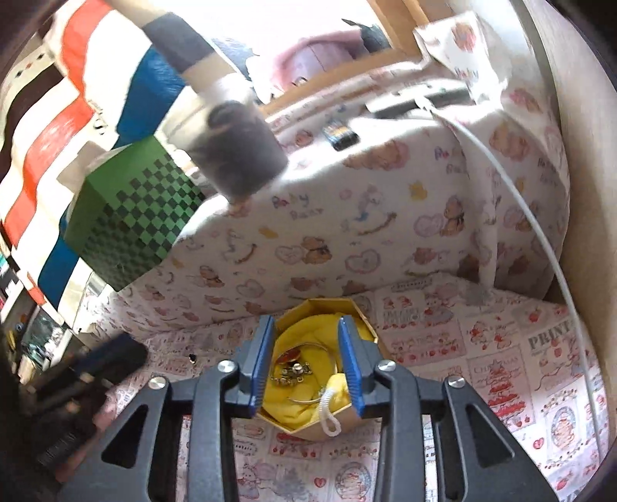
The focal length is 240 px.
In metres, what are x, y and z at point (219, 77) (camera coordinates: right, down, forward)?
(-0.076, -0.160, 0.150)

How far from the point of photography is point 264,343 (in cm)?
9.6

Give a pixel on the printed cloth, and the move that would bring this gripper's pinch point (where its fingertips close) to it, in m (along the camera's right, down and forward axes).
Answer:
[482, 347], offset (0.145, 0.035, 0.017)

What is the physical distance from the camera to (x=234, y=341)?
29.3cm

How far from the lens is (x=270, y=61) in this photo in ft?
0.815

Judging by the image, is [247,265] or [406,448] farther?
[247,265]

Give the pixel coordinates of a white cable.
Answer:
(544, 239)

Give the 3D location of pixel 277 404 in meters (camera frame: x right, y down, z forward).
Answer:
(-0.024, 0.118, 0.168)

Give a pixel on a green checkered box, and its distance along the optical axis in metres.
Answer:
(131,216), 0.195 metres

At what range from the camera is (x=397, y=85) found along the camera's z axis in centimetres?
18.8

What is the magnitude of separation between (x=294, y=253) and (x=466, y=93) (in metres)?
0.222

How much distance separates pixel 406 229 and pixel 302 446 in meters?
0.204

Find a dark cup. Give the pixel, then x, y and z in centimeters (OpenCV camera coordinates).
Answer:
[243, 150], at (-5.4, -9.4, 18.2)

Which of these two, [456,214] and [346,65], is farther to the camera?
[346,65]

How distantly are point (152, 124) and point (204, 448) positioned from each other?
0.325 m

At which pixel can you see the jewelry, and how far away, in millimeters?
(292, 372), 194 millimeters

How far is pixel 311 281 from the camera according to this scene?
251 mm

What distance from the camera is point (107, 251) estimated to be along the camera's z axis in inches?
8.66

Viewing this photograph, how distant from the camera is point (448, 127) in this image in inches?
4.89

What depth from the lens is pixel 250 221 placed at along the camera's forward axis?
0.657ft

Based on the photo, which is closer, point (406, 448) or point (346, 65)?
point (406, 448)

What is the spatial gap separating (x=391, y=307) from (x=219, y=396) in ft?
0.625
